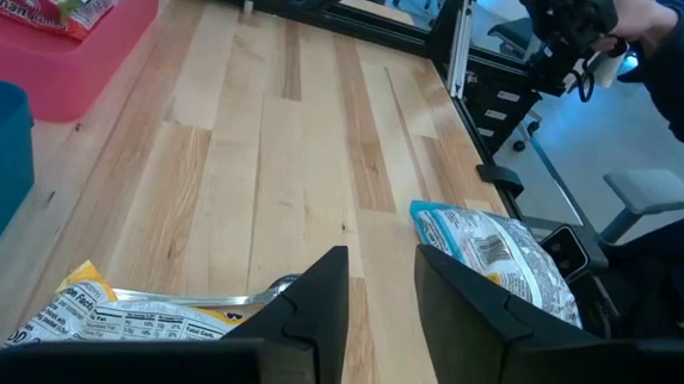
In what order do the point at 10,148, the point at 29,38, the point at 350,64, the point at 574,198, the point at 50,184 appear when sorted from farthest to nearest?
the point at 574,198
the point at 350,64
the point at 29,38
the point at 50,184
the point at 10,148

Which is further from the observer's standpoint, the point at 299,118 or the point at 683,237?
the point at 683,237

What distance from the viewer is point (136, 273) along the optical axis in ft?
0.826

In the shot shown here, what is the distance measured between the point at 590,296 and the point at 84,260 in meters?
0.391

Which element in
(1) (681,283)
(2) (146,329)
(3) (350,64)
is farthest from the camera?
(1) (681,283)

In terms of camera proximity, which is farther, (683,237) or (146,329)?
(683,237)

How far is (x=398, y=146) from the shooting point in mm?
445

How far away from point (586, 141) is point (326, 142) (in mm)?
2827

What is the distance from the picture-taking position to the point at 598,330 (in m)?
0.316

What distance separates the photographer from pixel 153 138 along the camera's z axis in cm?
33.7

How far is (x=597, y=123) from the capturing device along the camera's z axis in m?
2.910

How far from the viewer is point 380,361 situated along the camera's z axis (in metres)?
0.260

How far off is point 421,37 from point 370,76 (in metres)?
0.178

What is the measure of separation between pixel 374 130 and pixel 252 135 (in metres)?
0.144

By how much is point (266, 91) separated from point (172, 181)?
17.3 cm

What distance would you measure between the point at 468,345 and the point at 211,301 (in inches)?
8.50

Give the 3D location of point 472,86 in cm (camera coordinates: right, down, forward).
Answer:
(23.4, -19.0, 68.9)

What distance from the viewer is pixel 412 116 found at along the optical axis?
0.504 metres

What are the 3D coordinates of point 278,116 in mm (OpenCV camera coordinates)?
(-67, -81, 415)

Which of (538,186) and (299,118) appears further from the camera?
(538,186)

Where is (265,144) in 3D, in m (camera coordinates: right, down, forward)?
(-0.074, -0.046, 0.376)

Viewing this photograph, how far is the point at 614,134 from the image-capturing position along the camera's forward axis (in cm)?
285.3

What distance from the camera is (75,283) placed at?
0.659 feet
